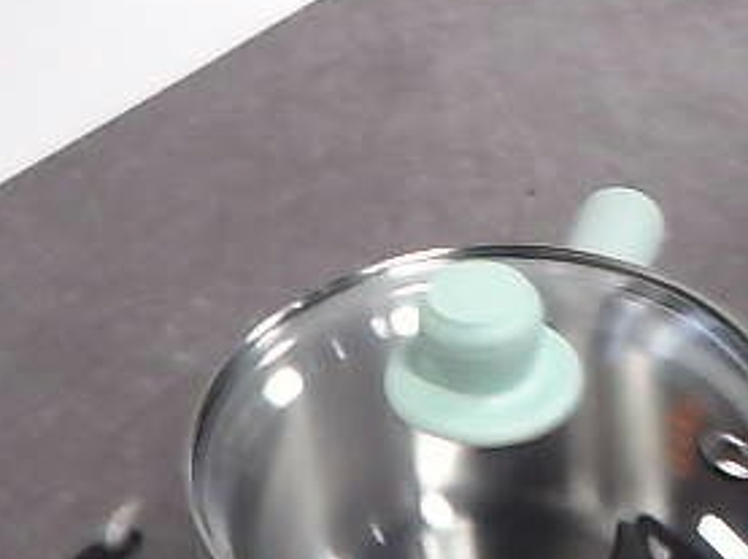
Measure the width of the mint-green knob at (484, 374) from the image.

Somewhere near 4.3 centimeters.

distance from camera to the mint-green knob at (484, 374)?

Looks like 29.8 centimeters.

